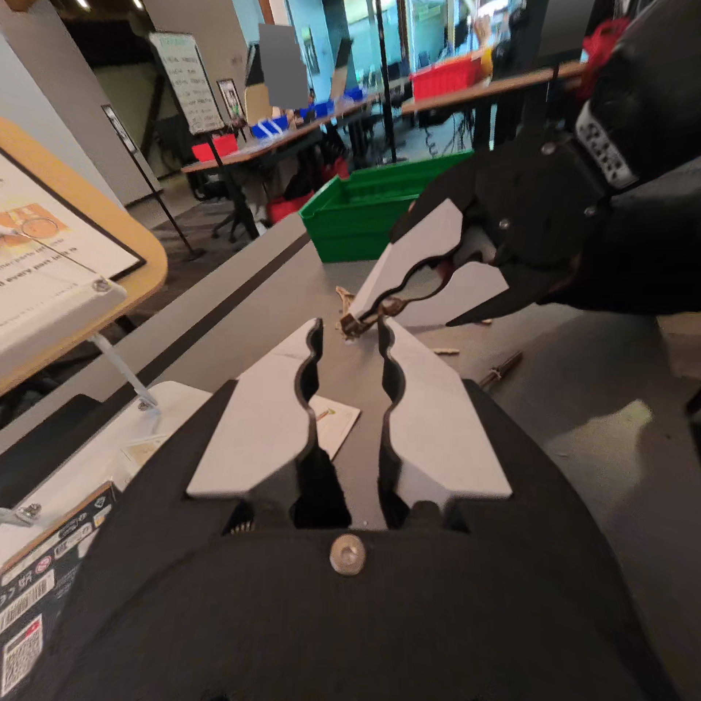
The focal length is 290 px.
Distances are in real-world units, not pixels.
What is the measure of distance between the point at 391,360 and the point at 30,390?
2.189m

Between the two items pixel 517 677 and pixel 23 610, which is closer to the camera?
pixel 517 677

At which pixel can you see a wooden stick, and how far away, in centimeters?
[500,370], 28.8 centimeters

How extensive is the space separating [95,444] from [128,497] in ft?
1.315

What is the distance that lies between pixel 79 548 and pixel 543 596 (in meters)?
0.335

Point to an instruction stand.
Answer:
[76,235]

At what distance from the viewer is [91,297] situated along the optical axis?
225 mm

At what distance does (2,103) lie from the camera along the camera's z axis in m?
2.886

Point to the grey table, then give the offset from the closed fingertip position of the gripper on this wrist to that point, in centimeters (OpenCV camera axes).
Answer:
(569, 398), offset (19.4, 5.8, 11.0)

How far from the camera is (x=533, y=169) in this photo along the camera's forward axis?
156 millimetres

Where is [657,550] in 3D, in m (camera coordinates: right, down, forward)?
(0.187, 0.121, 0.179)

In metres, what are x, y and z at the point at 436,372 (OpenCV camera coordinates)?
(0.028, 0.007, 0.097)

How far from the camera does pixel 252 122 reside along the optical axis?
2334mm

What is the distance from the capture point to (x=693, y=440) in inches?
8.52

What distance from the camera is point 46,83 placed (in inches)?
153.12

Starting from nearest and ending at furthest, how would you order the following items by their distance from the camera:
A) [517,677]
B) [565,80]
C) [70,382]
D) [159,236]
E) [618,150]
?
[517,677] → [618,150] → [70,382] → [565,80] → [159,236]

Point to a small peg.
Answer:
[445, 351]

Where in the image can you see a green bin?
[364,223]

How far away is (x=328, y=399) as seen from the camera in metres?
0.324

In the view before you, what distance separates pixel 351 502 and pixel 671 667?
18.9 cm

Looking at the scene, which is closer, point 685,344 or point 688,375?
point 688,375

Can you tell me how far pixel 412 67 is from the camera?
16.002 ft
